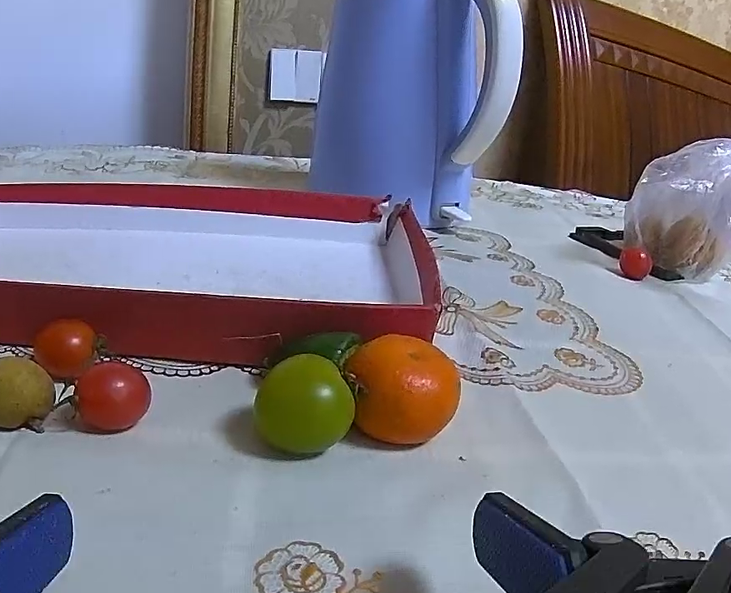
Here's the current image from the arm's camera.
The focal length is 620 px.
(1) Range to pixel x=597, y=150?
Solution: About 111.9 cm
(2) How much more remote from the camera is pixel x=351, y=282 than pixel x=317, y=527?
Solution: About 19.2 cm
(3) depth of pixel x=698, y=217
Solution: About 45.4 cm
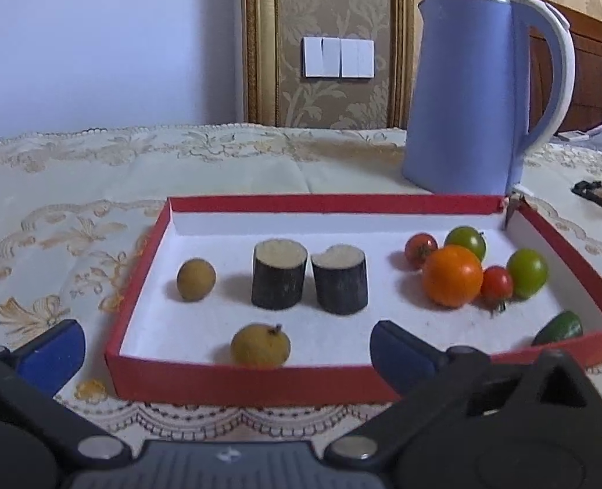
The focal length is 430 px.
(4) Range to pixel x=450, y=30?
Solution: About 39.7 cm
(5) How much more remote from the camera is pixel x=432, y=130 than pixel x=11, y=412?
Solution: About 38.7 cm
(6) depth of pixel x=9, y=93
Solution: About 76.8 cm
